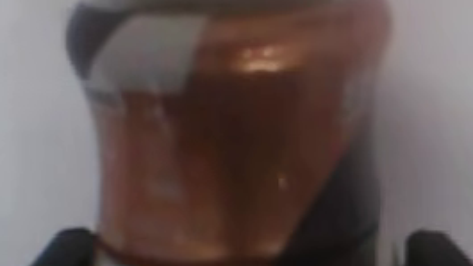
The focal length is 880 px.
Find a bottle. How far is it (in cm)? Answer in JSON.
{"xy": [229, 40], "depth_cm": 8.7}
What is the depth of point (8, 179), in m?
0.138
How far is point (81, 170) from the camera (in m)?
0.137
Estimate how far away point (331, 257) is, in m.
0.092
